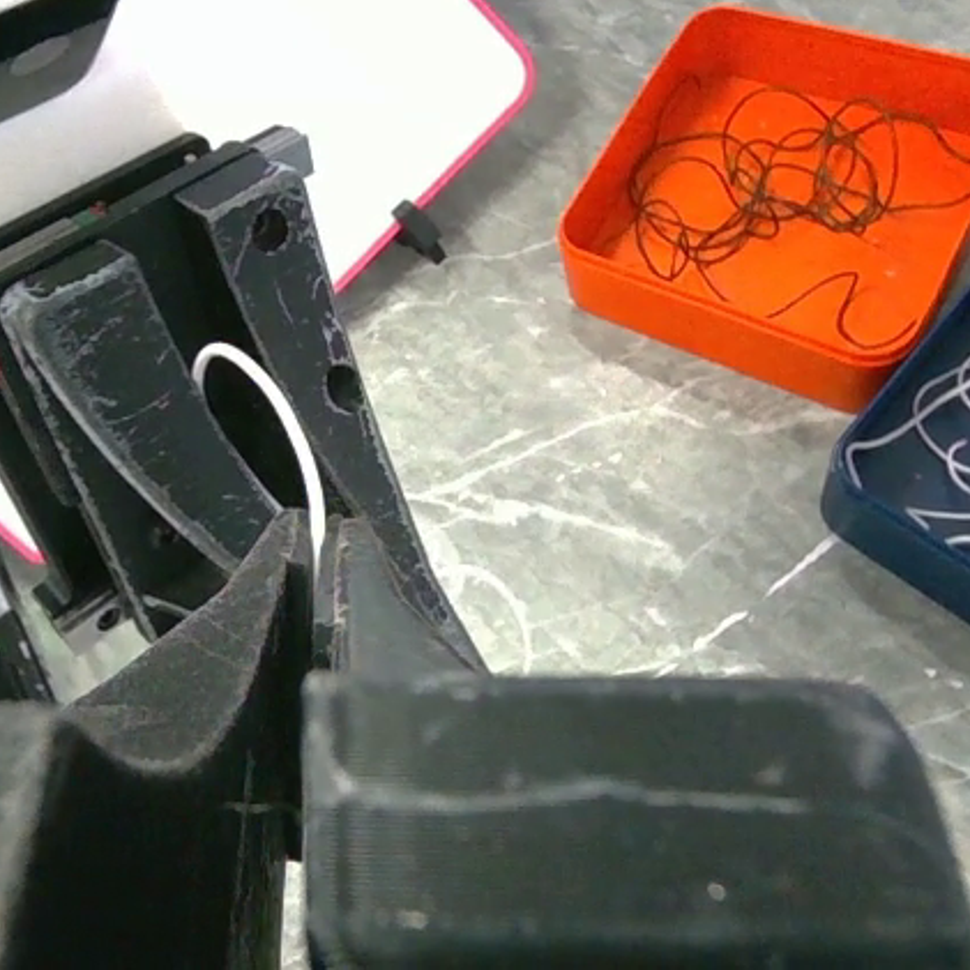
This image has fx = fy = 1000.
Planning a pinch grasp on the orange tray at x=798, y=118: how wide is it? Reply in plain English. -> From the image, the width of the orange tray at x=798, y=118 is estimated at 0.190 meters.
Estimate the camera's range to the orange tray at x=798, y=118. Reply in plain English. -> The orange tray at x=798, y=118 has a depth from the camera of 0.581 meters.
